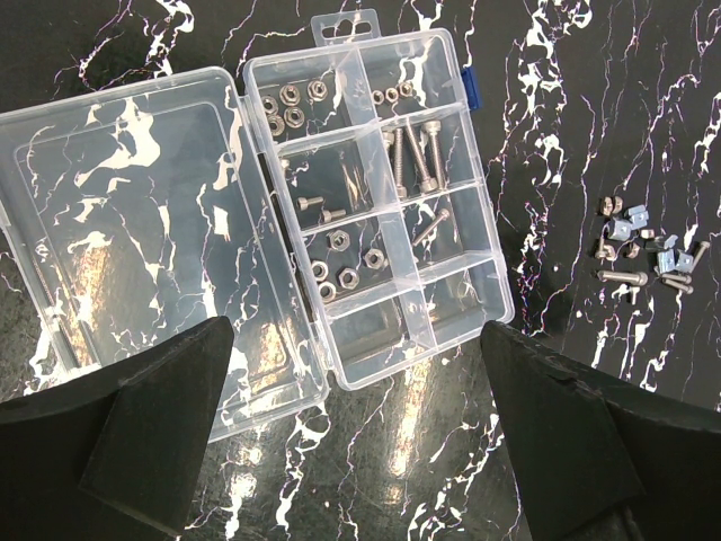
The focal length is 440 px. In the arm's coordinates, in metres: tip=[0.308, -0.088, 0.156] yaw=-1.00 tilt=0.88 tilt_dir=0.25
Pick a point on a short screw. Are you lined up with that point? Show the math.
Short screw: pixel (304, 203)
Where the gripper would land if lowered vertically: (276, 294)
Gap right in the picture ≈ 0.016 m
Gap up in the picture ≈ 0.059 m
Picture right, in the arm's axes = (cos(yaw), sin(yaw)) = (cos(-1.00), sin(-1.00)) = (0.540, -0.841)
Picture up, in the arm's axes = (-sin(yaw), cos(yaw)) = (0.841, 0.540)
Move = gap right × picture right + gap up × picture up = 0.016 × (0.540, -0.841) + 0.059 × (0.841, 0.540) = (0.058, 0.018) m
Goal = tip + move = (0.308, -0.088) + (0.058, 0.018) = (0.366, -0.070) m
Length of the move = √(0.058² + 0.018²) = 0.061 m
Lined up (within 0.02 m)? 0.061 ≥ 0.02, so no
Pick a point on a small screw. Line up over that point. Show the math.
Small screw: pixel (329, 214)
Where the gripper would land if lowered vertically: (276, 294)
Gap right in the picture ≈ 0.033 m
Gap up in the picture ≈ 0.052 m
Picture right, in the arm's axes = (cos(yaw), sin(yaw)) = (cos(-1.00), sin(-1.00)) = (0.540, -0.841)
Picture up, in the arm's axes = (-sin(yaw), cos(yaw)) = (0.841, 0.540)
Move = gap right × picture right + gap up × picture up = 0.033 × (0.540, -0.841) + 0.052 × (0.841, 0.540) = (0.062, 0.000) m
Goal = tip + move = (0.308, -0.088) + (0.062, 0.000) = (0.370, -0.088) m
Length of the move = √(0.062² + 0.000²) = 0.062 m
Already lined up (within 0.02 m)? 0.062 ≥ 0.02, so no
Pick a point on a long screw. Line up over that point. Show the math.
Long screw: pixel (432, 129)
Where the gripper would land if lowered vertically: (276, 294)
Gap right in the picture ≈ 0.105 m
Gap up in the picture ≈ 0.115 m
Picture right, in the arm's axes = (cos(yaw), sin(yaw)) = (cos(-1.00), sin(-1.00)) = (0.540, -0.841)
Picture up, in the arm's axes = (-sin(yaw), cos(yaw)) = (0.841, 0.540)
Move = gap right × picture right + gap up × picture up = 0.105 × (0.540, -0.841) + 0.115 × (0.841, 0.540) = (0.153, -0.026) m
Goal = tip + move = (0.308, -0.088) + (0.153, -0.026) = (0.461, -0.114) m
Length of the move = √(0.153² + (-0.026)²) = 0.155 m
Already lined up (within 0.02 m)? 0.155 ≥ 0.02, so no
